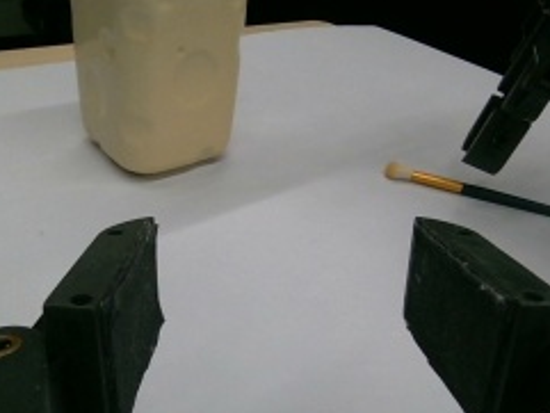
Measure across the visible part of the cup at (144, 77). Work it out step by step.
Real span ≈ 9.7 cm
Endpoints: (78, 77), (236, 77)
Apparent span = 236 − 78 = 158 px
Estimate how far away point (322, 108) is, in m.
0.436
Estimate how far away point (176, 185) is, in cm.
31.2
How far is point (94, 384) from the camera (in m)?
0.076
